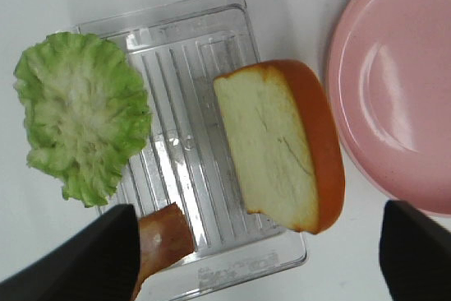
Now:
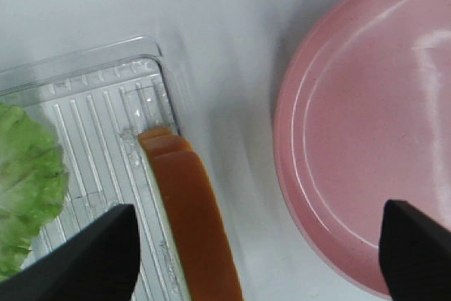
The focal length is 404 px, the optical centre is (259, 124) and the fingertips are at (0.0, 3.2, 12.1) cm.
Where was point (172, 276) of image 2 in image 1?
[236, 203]
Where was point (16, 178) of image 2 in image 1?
[114, 112]
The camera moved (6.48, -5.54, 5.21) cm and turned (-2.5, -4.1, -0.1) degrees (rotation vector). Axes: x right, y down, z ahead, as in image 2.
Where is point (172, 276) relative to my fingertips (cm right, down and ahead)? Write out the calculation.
In image 1: (236, 203)
Lens distortion: small
With the camera's turn undone = (236, 203) rotated by (2.5, 4.1, 0.1) degrees = (265, 185)
Parallax in x = 265 - 172 = 93 px
Pixels from centre = 265 - 259 = 6 px
Depth = (focal length * move right - pixels from centre * move ahead) / parallax = (404 * 6.48 - 6 * 5.21) / 93 = (2617.92 - 31.26) / 93 = 2586.66 / 93 = 27.8 cm
Right of the camera = (x - centre x) * depth / focal length = (172 - 259) * 27.8 / 404 = -6.0 cm
Down from the camera = (y - centre y) * depth / focal length = (276 - 124) * 27.8 / 404 = 10.5 cm
Offset = (right, down, depth) - fingertips = (-6.0, 10.5, 27.8) - (0.0, 3.2, 12.1) = (-6.0, 7.3, 15.7) cm
Between the fingers? no
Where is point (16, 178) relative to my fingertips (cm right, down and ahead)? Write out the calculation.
In image 1: (114, 112)
Lens distortion: small
With the camera's turn undone = (114, 112) rotated by (2.5, 4.1, 0.1) degrees = (146, 95)
Parallax in x = 146 - 16 = 130 px
Pixels from centre = 146 - 259 = -113 px
Depth = (focal length * move right - pixels from centre * move ahead) / parallax = (404 * 6.48 - (-113) * 5.21) / 130 = (2617.92 - (-588.73)) / 130 = 3206.65 / 130 = 24.7 cm
Right of the camera ≈ -14.7 cm
Down from the camera ≈ 3.3 cm
Offset = (right, down, depth) - fingertips = (-14.7, 3.3, 24.7) - (0.0, 3.2, 12.1) = (-14.7, 0.1, 12.6) cm
Between the fingers? no
